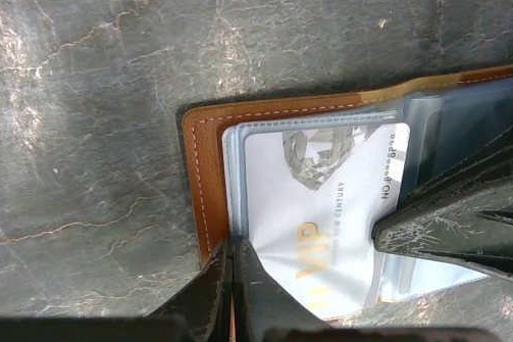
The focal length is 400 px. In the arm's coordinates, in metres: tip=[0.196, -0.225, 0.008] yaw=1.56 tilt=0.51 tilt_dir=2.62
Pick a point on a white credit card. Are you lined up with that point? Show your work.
White credit card: at (324, 207)
Going straight down, the gripper lands at: (229, 243)
Error right in the picture ≈ 0.034 m
Error up in the picture ≈ 0.016 m
Picture right, in the arm's axes = (cos(yaw), sin(yaw)) = (cos(1.56), sin(1.56)) = (0.011, 1.000)
Picture up, in the arm's axes = (-sin(yaw), cos(yaw)) = (-1.000, 0.011)
Move = error right × picture right + error up × picture up = 0.034 × (0.011, 1.000) + 0.016 × (-1.000, 0.011) = (-0.016, 0.034) m
Target = tip + move = (0.196, -0.225) + (-0.016, 0.034) = (0.180, -0.191) m
Length of the move = √((-0.016)² + 0.034²) = 0.038 m
Lined up (within 0.02 m)? 0.038 ≥ 0.02, so no
